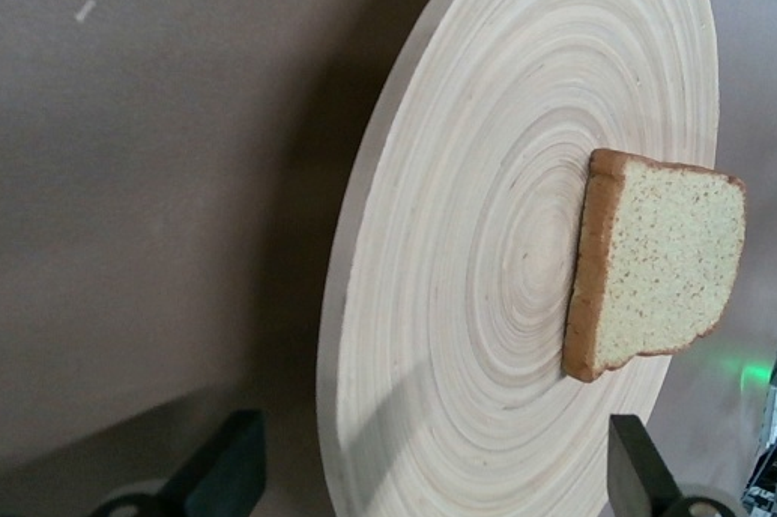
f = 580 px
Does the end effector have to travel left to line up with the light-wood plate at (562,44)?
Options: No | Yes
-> No
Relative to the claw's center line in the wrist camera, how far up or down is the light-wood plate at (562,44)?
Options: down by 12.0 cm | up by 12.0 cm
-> up by 12.0 cm
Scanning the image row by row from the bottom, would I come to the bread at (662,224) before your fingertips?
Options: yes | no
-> no
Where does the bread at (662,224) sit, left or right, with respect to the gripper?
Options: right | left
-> right
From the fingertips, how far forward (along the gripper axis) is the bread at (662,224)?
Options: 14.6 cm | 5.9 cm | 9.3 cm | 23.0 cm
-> 14.6 cm
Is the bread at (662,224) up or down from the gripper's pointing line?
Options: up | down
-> up
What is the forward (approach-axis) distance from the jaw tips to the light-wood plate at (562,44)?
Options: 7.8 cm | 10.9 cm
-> 7.8 cm
